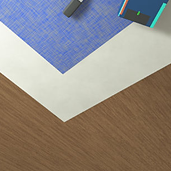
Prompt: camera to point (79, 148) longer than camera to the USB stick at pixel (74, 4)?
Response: Yes.

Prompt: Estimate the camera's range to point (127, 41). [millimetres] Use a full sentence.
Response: Measured from the camera, point (127, 41) is 387mm away.

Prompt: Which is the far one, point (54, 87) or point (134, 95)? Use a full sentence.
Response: Ranking point (54, 87) and point (134, 95) by depth, the farther comes out as point (134, 95).

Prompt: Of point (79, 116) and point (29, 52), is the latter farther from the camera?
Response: No.

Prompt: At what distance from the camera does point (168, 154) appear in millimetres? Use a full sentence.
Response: In this image, the depth of point (168, 154) is roughly 2022mm.

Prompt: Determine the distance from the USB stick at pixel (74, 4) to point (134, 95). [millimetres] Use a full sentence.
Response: In the real scene, the USB stick at pixel (74, 4) and point (134, 95) are separated by 1297mm, point to point.

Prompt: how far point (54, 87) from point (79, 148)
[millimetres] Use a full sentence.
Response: The Euclidean distance from point (54, 87) to point (79, 148) measures 1643mm.

